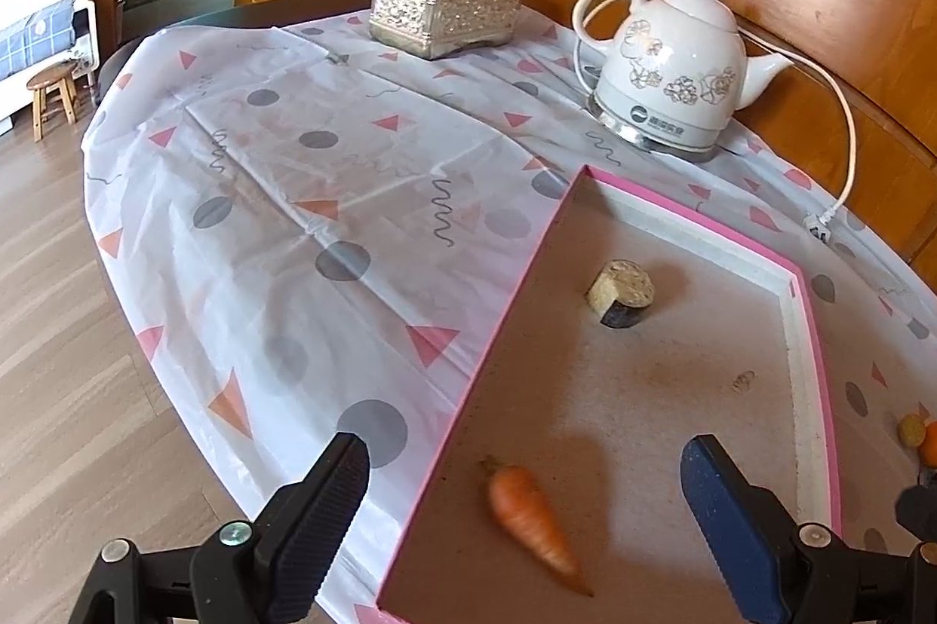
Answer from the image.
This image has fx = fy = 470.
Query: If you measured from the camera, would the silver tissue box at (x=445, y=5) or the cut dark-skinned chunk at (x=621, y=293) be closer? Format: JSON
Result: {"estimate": "cut dark-skinned chunk"}
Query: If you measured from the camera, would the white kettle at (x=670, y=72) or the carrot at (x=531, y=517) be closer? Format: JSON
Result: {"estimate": "carrot"}
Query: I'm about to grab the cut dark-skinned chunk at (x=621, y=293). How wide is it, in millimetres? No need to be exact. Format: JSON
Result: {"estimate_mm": 32}
